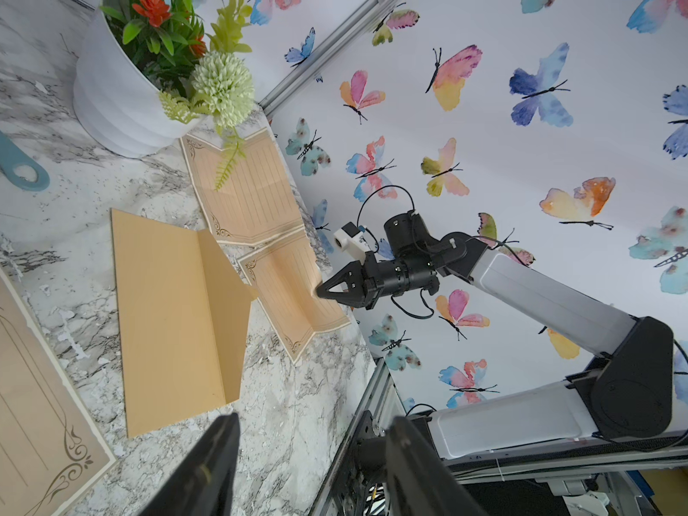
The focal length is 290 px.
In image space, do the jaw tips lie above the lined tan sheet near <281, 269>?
No.
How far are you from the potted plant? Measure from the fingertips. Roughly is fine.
Distance is 349 millimeters.
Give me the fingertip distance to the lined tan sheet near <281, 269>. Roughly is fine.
Around 427 millimeters to the lined tan sheet near <281, 269>.
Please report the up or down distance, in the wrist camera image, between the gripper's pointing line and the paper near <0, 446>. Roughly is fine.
Nudge it 103 millimeters down.
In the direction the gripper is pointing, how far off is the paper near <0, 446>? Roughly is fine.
59 millimeters ahead.
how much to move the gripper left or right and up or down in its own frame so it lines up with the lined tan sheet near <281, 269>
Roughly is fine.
Aligning the claw with the lined tan sheet near <281, 269> in the tool frame takes 50 millimeters left and 156 millimeters down.
